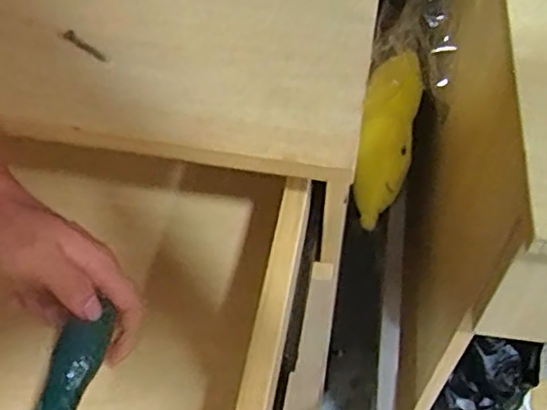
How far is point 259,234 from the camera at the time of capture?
20.50 inches

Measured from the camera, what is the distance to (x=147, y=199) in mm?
535

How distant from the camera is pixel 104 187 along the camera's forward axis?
536 millimetres

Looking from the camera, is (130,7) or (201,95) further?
(130,7)

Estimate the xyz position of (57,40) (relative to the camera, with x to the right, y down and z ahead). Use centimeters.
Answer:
(-14.7, -11.3, 44.3)

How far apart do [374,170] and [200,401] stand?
1.231 feet

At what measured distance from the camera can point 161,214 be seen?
53.2cm

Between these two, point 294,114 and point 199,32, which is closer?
point 294,114

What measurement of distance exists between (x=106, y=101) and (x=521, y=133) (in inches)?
10.78

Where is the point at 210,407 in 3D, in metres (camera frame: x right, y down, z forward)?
(-0.042, 0.138, 0.430)

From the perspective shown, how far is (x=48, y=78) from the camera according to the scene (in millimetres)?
423

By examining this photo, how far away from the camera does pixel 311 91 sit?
41.5 centimetres

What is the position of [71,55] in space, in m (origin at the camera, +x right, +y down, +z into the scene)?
(-0.135, -0.101, 0.435)

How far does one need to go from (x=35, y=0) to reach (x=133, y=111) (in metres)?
0.14

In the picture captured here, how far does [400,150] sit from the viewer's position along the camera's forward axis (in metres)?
0.72

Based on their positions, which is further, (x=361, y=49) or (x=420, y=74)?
(x=420, y=74)

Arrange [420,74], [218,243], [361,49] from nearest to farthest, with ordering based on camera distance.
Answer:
[361,49] → [218,243] → [420,74]

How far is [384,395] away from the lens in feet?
1.98

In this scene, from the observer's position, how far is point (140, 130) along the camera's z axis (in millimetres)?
399

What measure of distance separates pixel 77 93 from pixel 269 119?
0.411ft

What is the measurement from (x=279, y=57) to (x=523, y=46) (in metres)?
0.18

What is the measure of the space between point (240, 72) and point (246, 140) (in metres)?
0.06

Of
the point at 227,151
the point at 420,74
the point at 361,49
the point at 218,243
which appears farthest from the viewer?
the point at 420,74
